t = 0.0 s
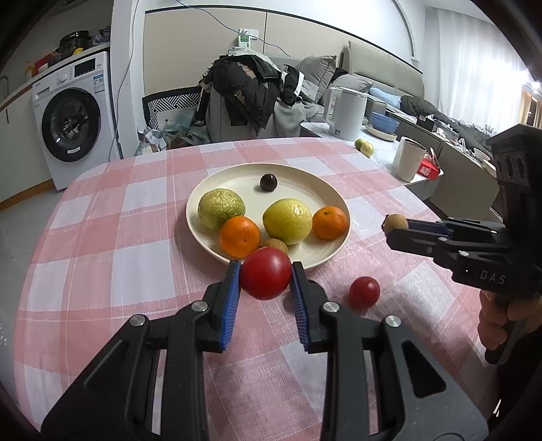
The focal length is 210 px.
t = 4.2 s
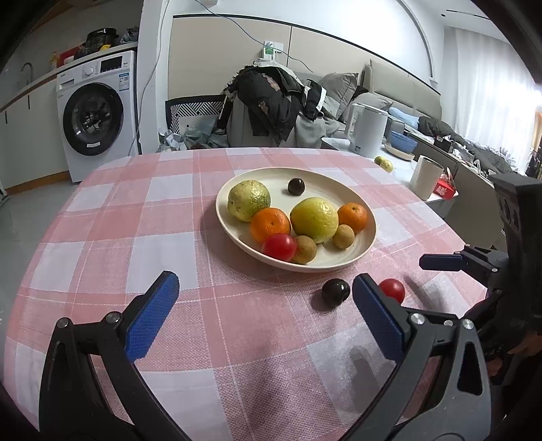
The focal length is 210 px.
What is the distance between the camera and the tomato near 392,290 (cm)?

around 15.1 cm

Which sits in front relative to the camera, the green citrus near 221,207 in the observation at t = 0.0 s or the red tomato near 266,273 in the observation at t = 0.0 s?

the red tomato

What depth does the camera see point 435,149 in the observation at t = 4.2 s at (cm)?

around 92.1 cm

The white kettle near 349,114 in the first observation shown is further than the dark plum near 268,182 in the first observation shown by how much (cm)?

around 50.4 cm

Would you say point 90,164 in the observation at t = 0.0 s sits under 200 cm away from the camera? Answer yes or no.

yes

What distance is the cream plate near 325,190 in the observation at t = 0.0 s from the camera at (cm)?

around 29.2 cm

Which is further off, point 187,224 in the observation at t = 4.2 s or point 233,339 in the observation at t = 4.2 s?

point 187,224 in the observation at t = 4.2 s

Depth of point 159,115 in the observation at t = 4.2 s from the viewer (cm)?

around 134.8 cm

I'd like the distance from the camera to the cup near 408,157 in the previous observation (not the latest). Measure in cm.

around 58.3 cm

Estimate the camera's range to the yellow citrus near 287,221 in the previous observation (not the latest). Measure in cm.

around 20.8 cm

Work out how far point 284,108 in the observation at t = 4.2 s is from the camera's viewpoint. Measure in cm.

around 117.2 cm

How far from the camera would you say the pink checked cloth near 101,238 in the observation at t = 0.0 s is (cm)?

around 21.9 cm

